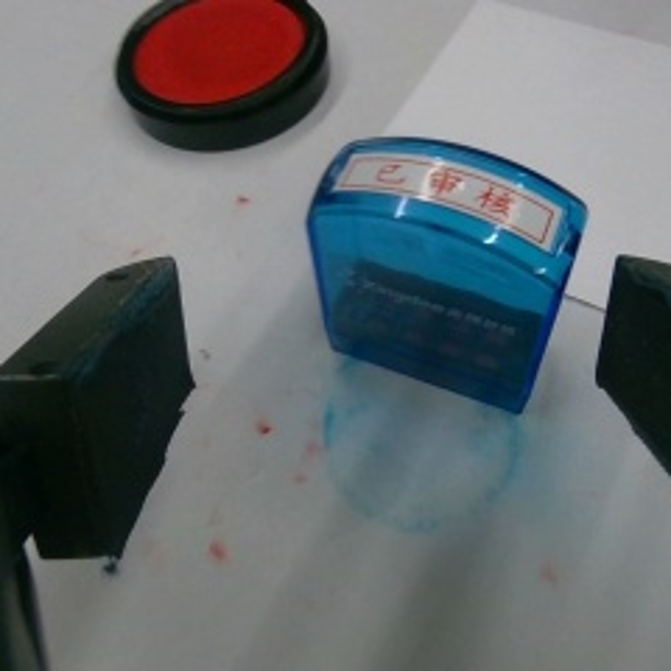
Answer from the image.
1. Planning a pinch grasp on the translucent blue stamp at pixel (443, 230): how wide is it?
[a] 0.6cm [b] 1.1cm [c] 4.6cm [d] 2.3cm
[c] 4.6cm
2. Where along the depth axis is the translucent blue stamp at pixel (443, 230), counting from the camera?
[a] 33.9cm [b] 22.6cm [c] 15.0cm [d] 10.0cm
[d] 10.0cm
